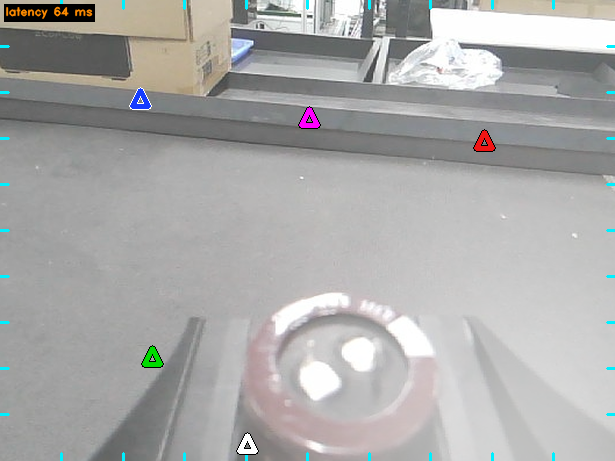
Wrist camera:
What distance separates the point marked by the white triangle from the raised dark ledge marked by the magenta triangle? 0.91 m.
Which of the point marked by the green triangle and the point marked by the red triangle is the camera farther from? The point marked by the red triangle.
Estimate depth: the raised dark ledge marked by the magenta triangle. 0.97 m.
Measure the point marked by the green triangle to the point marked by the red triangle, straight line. 0.63 m.
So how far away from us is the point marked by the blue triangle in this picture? 1.00 m.
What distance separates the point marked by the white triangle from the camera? 0.08 m.
